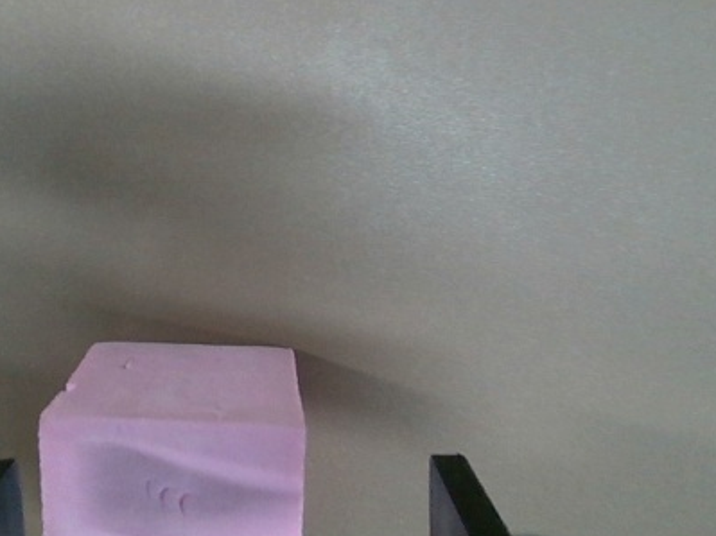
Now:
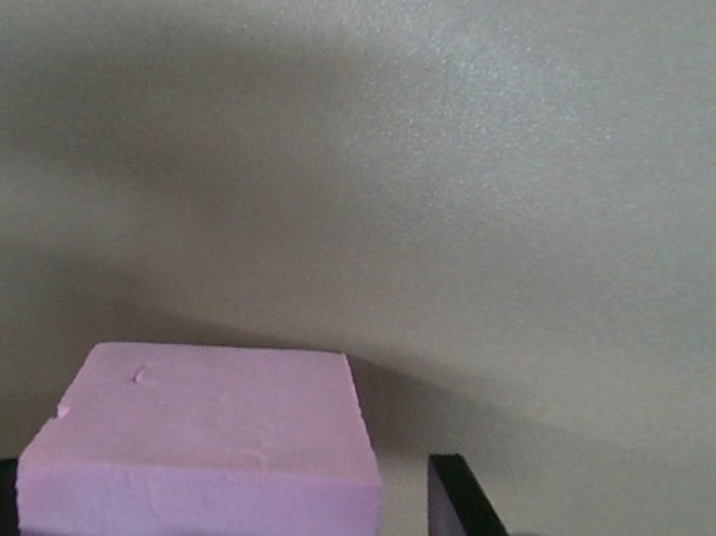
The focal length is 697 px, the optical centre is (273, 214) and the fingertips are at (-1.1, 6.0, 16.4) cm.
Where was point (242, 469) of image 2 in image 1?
[204, 421]
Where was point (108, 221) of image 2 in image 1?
[98, 241]
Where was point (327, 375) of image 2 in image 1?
[275, 363]
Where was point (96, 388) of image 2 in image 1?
[95, 372]
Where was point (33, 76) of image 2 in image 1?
[28, 118]
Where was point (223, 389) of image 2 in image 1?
[193, 372]
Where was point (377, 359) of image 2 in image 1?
[317, 352]
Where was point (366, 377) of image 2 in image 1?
[309, 366]
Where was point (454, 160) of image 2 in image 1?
[374, 194]
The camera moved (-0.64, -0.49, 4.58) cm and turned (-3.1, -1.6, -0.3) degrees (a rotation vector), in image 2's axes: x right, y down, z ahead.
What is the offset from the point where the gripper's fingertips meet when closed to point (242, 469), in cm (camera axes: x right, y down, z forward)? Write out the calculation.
Match in image 1: (204, 421)
Lens distortion: small
With the camera's turn undone = (204, 421) rotated by (3.1, 1.6, 0.3) degrees = (223, 380)
Disparity in y = 380 - 469 = -89 px
Pixels from centre = 380 - 214 = 166 px
Depth = (focal length × move down - pixels from centre × move ahead) / disparity = (697 × (-0.49) - 166 × 4.58) / (-89) = (-341.53 - 760.28) / (-89) = -1101.81 / (-89) = 12.4 cm
Right of the camera = (x - centre x) × depth / focal length = (242 - 273) × 12.4 / 697 = -0.6 cm
Down from the camera = (y - centre y) × depth / focal length = (469 - 214) × 12.4 / 697 = 4.5 cm
From the fingertips = (right, down, depth) - fingertips = (-0.6, 4.5, 12.4) - (-1.1, 6.0, 16.4) = (0.5, -1.5, -4.0) cm
Between the fingers? no
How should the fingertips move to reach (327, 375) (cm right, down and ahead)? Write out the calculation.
Match in image 1: (275, 363)
Lens distortion: small
With the camera's turn undone = (275, 363) rotated by (3.1, 1.6, 0.3) degrees = (294, 324)
Disparity in y = 324 - 375 = -51 px
Pixels from centre = 324 - 214 = 110 px
Depth = (focal length × move down - pixels from centre × move ahead) / disparity = (697 × (-0.49) - 110 × 4.58) / (-51) = (-341.53 - 503.8) / (-51) = -845.33 / (-51) = 16.6 cm
Right of the camera = (x - centre x) × depth / focal length = (327 - 273) × 16.6 / 697 = 1.3 cm
Down from the camera = (y - centre y) × depth / focal length = (375 - 214) × 16.6 / 697 = 3.8 cm
From the fingertips = (right, down, depth) - fingertips = (1.3, 3.8, 16.6) - (-1.1, 6.0, 16.4) = (2.4, -2.2, 0.2) cm
Between the fingers? no
